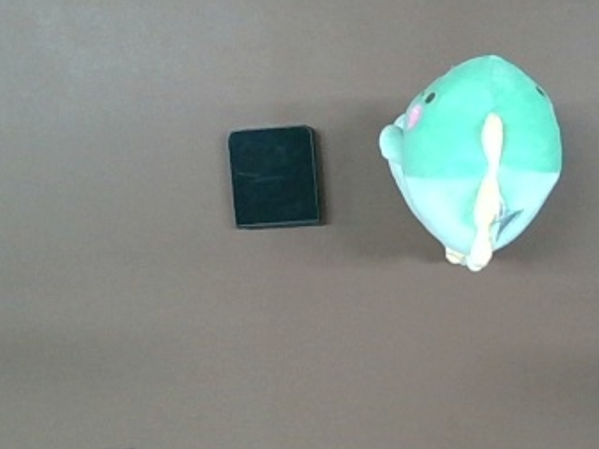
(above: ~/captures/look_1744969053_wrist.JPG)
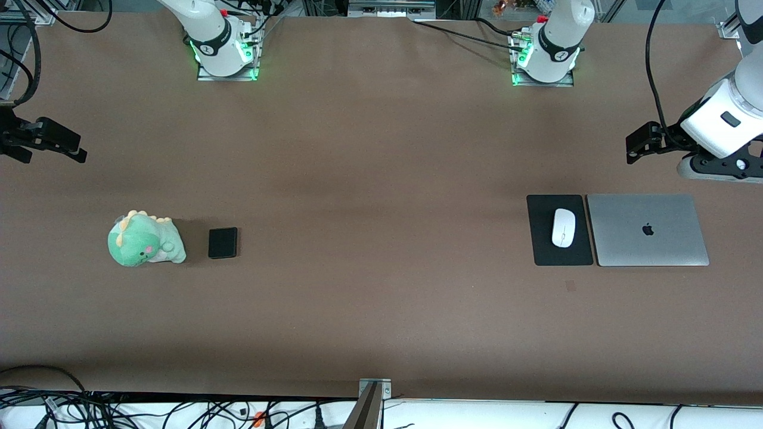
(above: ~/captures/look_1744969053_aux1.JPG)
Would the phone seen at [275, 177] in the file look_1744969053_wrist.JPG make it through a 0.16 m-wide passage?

Yes

